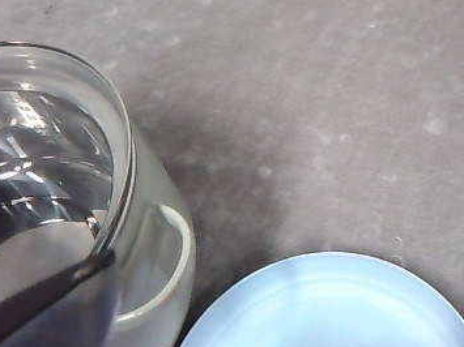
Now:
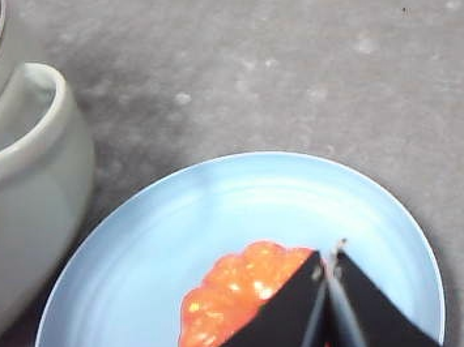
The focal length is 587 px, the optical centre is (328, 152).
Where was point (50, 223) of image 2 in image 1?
[166, 327]
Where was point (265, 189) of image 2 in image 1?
[342, 284]
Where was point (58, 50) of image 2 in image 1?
[150, 107]
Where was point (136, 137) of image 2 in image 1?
[225, 212]
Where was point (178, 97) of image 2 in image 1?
[261, 170]
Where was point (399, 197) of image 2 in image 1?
[462, 299]
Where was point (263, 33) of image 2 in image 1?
[338, 103]
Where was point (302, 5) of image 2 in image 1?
[375, 73]
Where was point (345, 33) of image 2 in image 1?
[416, 110]
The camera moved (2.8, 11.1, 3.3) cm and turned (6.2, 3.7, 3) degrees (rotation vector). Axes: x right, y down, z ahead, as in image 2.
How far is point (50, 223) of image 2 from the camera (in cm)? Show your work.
In image 1: (166, 327)
Lens distortion: small
Corrected for the turn = (166, 327) rotated by (-6.2, -3.7, -3) degrees = (129, 413)
Disparity in y = 413 - 223 = 190 px
Pixels from centre = 413 - 152 = 261 px
Depth = (focal length * move down - pixels from centre * move ahead) / disparity = (587 * 11.1 - 261 * 3.3) / 190 = (6515.7 - 861.3) / 190 = 5654.4 / 190 = 29.8 cm
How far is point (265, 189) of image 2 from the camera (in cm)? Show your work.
In image 1: (342, 284)
Lens distortion: small
Corrected for the turn = (342, 284) rotated by (-6.2, -3.7, -3) degrees = (313, 353)
Disparity in y = 353 - 189 = 164 px
Pixels from centre = 353 - 152 = 201 px
Depth = (focal length * move down - pixels from centre * move ahead) / disparity = (587 * 11.1 - 201 * 3.3) / 164 = (6515.7 - 663.3) / 164 = 5852.4 / 164 = 35.7 cm
